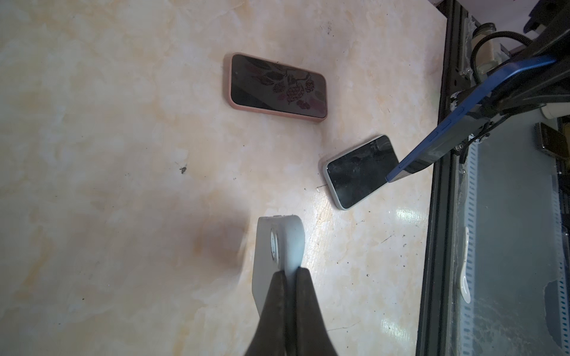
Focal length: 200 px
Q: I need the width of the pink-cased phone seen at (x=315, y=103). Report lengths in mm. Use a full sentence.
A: The true width of the pink-cased phone seen at (x=315, y=103) is 76 mm.
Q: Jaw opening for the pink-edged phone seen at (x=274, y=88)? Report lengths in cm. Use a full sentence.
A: The width of the pink-edged phone seen at (x=274, y=88) is 7.5 cm.
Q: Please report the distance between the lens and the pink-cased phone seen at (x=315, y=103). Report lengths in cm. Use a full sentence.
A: The pink-cased phone seen at (x=315, y=103) appears at a camera distance of 30.6 cm.
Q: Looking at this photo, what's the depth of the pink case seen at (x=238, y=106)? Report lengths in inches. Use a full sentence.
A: The distance between the lens and the pink case seen at (x=238, y=106) is 10.4 in.
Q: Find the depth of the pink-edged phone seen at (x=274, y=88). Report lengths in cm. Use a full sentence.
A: The distance between the lens and the pink-edged phone seen at (x=274, y=88) is 28.3 cm.
